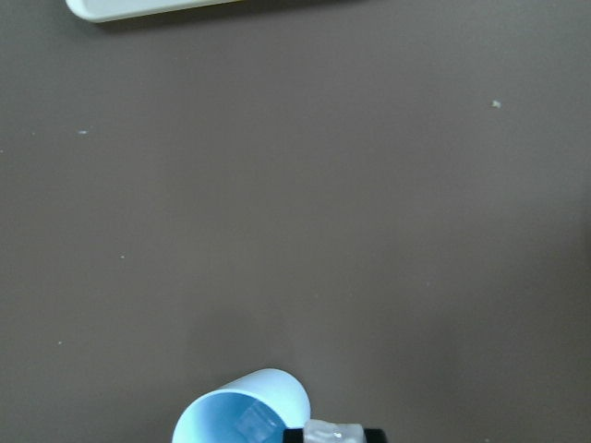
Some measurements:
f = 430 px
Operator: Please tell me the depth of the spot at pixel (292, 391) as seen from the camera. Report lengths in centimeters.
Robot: 28.7 cm
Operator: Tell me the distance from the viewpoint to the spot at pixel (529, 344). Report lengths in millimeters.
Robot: 285 mm
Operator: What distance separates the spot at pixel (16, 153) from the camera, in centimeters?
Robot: 38.8 cm
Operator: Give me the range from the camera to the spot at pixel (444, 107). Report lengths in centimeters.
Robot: 30.7 cm
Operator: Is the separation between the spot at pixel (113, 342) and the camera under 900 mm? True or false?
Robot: True
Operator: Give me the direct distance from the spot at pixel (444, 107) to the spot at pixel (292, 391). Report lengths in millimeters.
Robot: 226 mm
